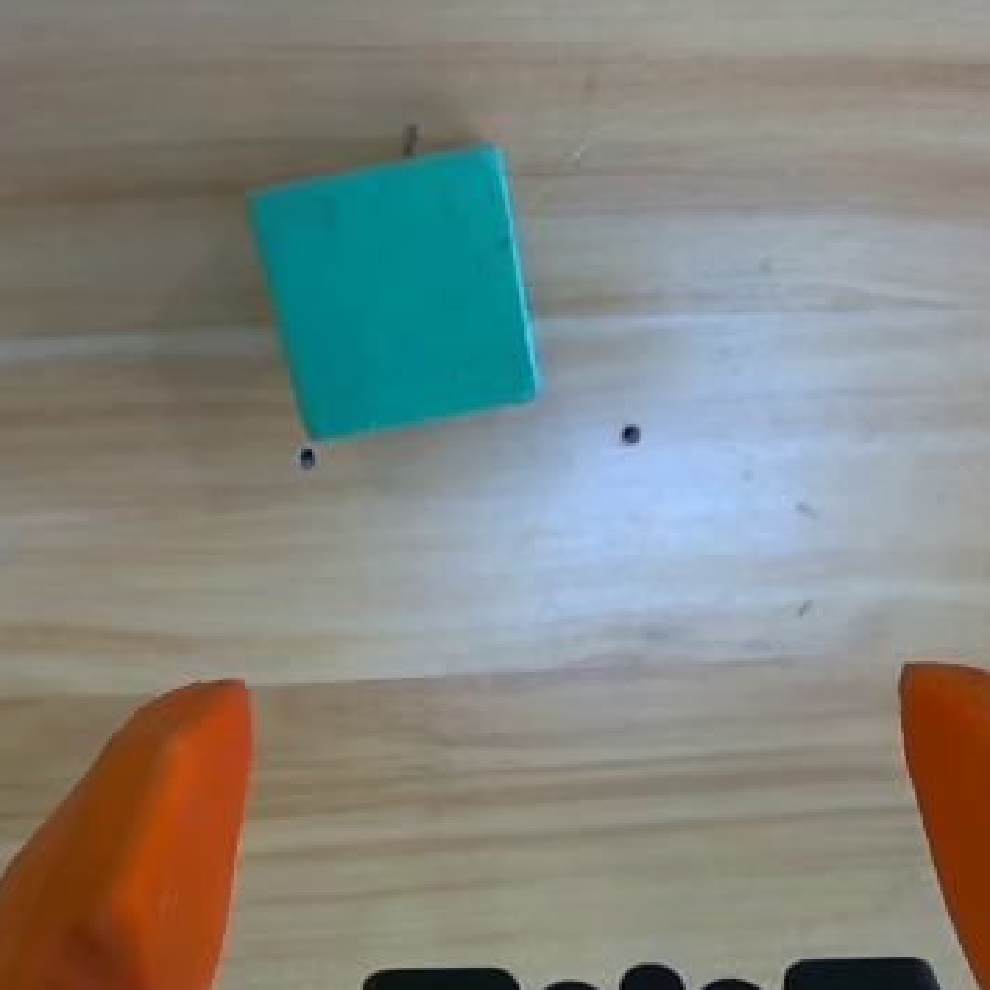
(1) Need depth of the green cube from the camera.
Solution: 17.5cm
(2) How wide is the green cube where the fingers would close on it?
Solution: 4.0cm
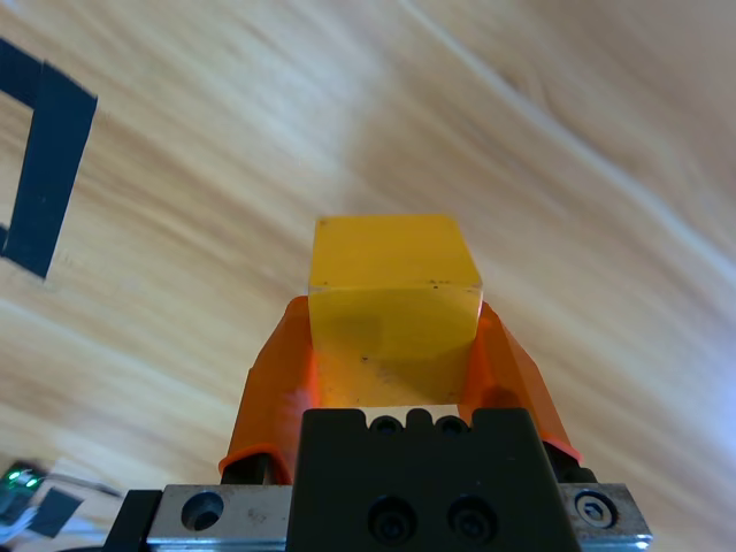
(3) Need depth of the yellow cube from the camera.
Solution: 11.1cm
(4) How wide is the yellow cube where the fingers would close on it?
Solution: 4.3cm
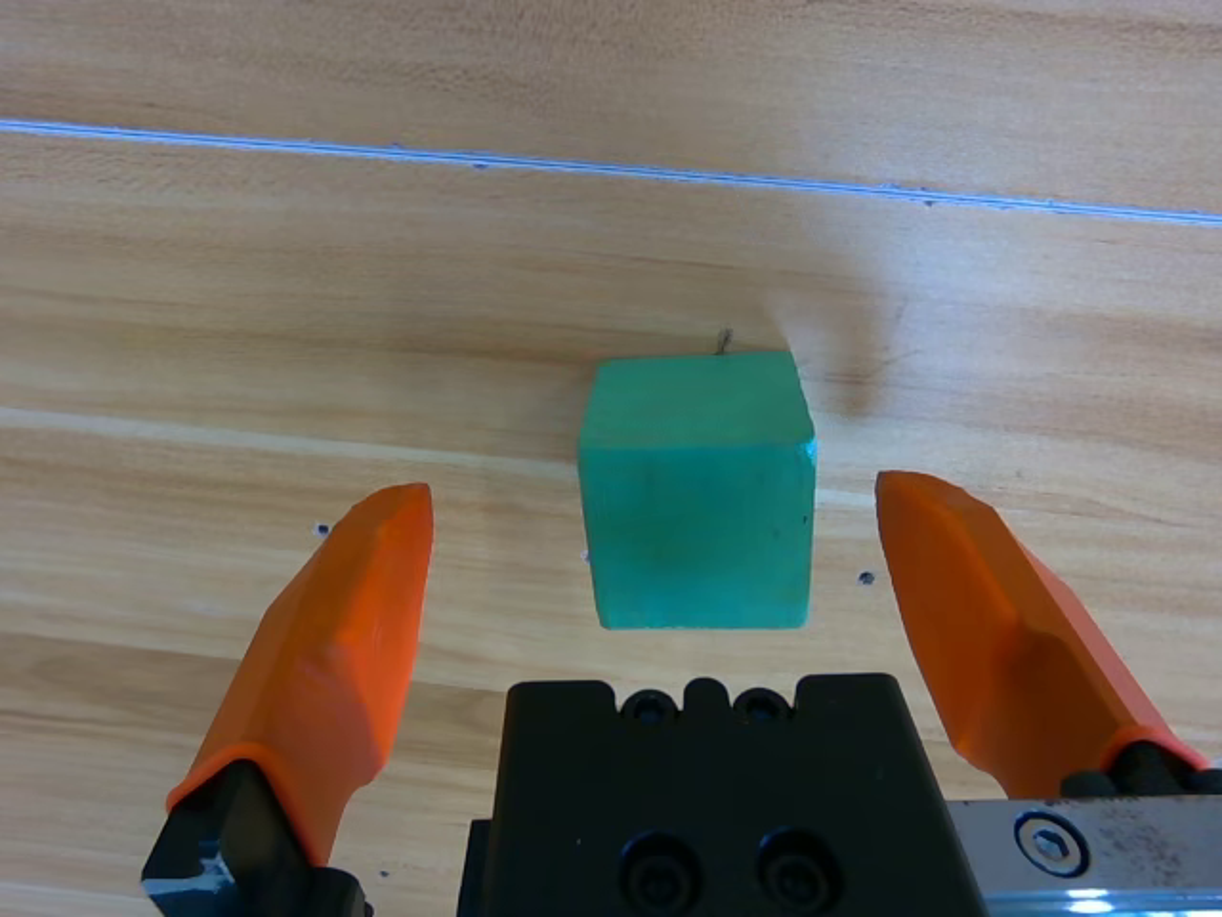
(5) Need depth of the green cube from the camera.
Solution: 12.8cm
